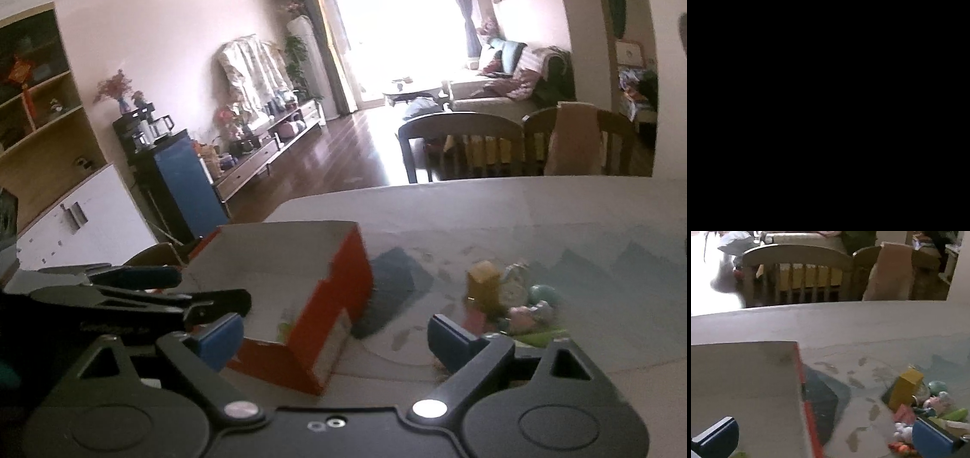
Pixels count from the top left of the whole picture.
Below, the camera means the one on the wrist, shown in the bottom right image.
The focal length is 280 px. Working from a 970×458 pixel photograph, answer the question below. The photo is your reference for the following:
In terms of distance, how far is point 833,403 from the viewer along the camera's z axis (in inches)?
17.21

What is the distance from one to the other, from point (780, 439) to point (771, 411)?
0.179ft

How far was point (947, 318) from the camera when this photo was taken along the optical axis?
72.0cm

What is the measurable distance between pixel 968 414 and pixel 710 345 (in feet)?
1.432

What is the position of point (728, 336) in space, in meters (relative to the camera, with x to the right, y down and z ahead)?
(-0.217, -0.018, 0.561)

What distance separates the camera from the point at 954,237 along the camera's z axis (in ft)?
10.664

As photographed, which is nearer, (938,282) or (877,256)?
(877,256)

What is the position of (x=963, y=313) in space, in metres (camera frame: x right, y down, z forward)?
(0.401, -0.095, 0.759)

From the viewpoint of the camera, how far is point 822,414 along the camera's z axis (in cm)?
41.6

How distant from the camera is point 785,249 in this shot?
1040 millimetres

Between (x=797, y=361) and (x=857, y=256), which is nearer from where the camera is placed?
(x=797, y=361)

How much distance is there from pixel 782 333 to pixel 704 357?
0.774 feet

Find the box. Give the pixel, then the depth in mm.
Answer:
[711, 366], 378 mm

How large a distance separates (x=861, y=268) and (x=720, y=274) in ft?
7.086

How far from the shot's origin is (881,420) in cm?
41.6

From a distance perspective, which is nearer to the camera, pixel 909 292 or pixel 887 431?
pixel 887 431

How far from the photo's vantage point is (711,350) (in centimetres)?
36.4

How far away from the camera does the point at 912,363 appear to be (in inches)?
21.31
